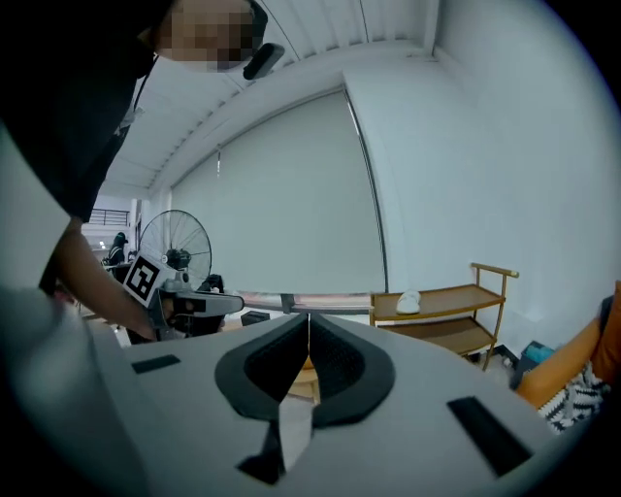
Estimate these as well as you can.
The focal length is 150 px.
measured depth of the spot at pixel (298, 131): 123.0 centimeters.
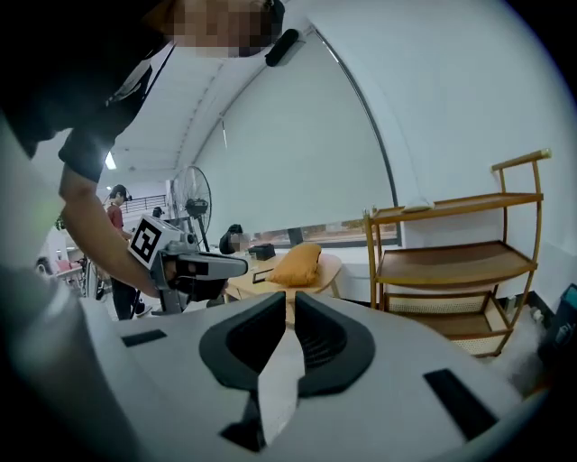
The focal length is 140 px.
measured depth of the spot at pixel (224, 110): 158.4 centimeters.
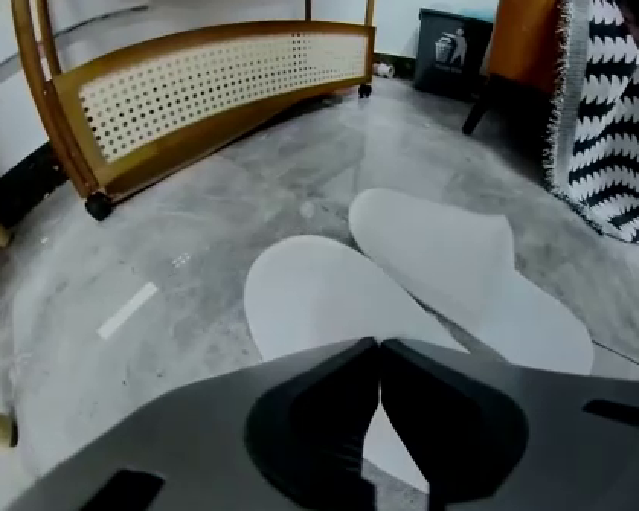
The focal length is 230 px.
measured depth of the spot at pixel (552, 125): 20.4 centimeters.
